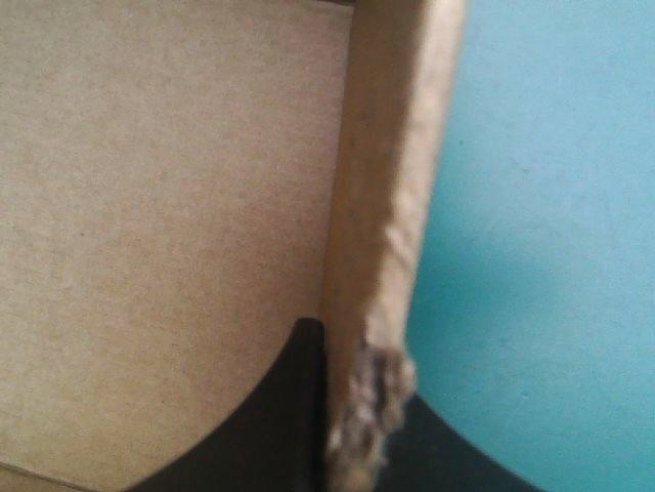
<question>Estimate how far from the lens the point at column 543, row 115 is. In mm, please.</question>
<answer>137 mm.</answer>
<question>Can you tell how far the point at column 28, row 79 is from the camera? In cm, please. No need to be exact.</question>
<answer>16 cm.</answer>
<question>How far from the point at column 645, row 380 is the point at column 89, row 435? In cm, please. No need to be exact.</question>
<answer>17 cm.</answer>
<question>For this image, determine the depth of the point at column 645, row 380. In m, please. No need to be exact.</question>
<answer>0.14 m.</answer>
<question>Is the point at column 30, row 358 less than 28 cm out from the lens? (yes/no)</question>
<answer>Yes.</answer>
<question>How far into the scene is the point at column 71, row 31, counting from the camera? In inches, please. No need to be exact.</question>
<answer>6 in.</answer>
